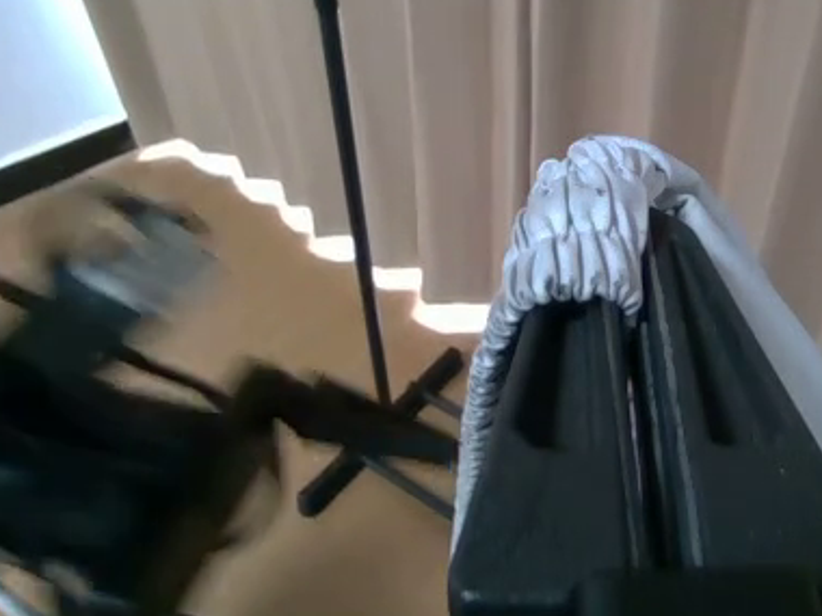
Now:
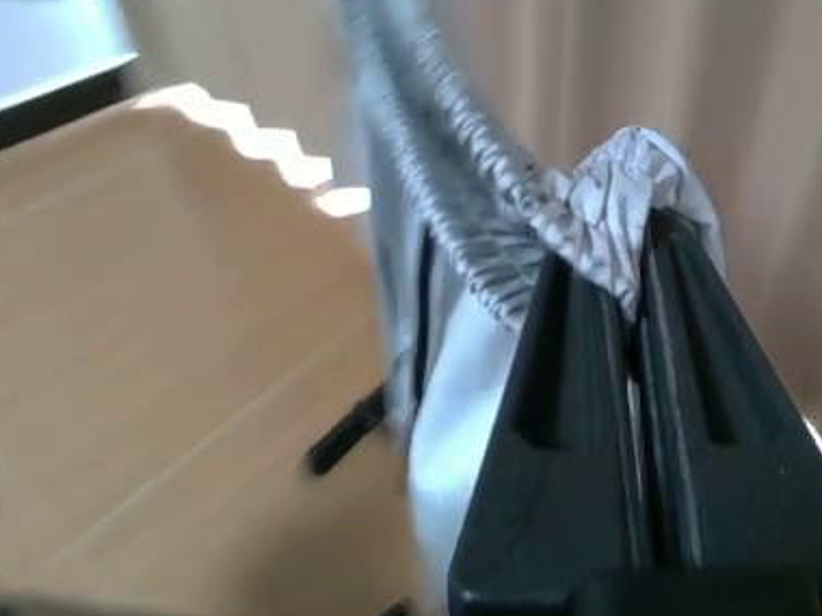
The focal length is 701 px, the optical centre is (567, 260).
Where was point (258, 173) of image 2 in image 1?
[263, 216]
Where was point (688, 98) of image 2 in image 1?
[662, 129]
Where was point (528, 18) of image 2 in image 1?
[510, 59]
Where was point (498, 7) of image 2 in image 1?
[482, 50]
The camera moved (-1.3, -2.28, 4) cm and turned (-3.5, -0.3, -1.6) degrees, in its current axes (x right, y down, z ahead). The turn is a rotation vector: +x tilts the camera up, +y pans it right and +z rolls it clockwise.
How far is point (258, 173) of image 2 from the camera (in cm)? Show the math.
Match in image 1: (263, 216)
Lens distortion: small
With the camera's turn undone = (263, 216) rotated by (3.5, 0.3, 1.6) degrees = (267, 164)
Disparity in x = 267 - 258 = 9 px, too small to triangulate
Depth ~ 143.1 cm
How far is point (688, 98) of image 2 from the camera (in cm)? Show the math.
Match in image 1: (662, 129)
Lens distortion: small
With the camera's turn undone = (662, 129) rotated by (3.5, 0.3, 1.6) degrees = (671, 87)
Disparity in x = 671 - 688 = -17 px
Pixels from centre = 671 - 567 = 104 px
Depth = (focal length * move right - pixels from centre * move ahead) / disparity = (701 * (-1.3) - 104 * 4) / (-17) = (-911.3 - 416) / (-17) = -1327.3 / (-17) = 78.1 cm
